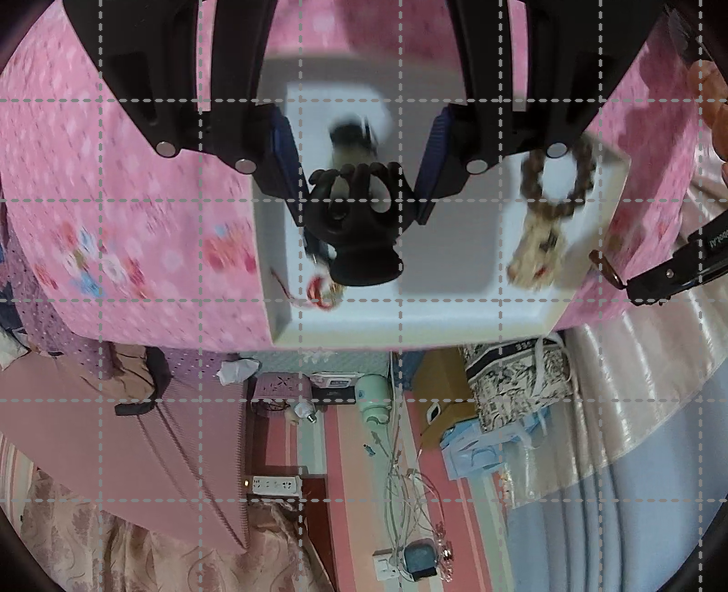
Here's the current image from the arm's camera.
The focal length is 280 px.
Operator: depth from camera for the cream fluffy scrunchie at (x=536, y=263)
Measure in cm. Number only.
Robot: 23.7
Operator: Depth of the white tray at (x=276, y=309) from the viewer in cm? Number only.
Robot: 25.3
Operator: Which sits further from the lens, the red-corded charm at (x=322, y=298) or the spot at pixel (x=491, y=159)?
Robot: red-corded charm at (x=322, y=298)
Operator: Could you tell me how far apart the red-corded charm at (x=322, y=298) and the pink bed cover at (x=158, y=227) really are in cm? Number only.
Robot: 16.6
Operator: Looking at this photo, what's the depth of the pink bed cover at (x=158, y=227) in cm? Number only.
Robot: 18.6
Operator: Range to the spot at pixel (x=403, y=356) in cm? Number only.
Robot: 88.8
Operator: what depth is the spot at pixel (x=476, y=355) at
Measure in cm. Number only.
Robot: 62.7
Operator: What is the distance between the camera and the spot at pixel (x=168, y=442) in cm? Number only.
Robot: 59.3
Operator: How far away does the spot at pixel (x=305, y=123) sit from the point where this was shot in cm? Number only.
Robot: 16.6
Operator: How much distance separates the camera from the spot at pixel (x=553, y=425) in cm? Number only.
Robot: 56.9
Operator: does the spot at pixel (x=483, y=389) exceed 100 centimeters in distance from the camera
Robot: no
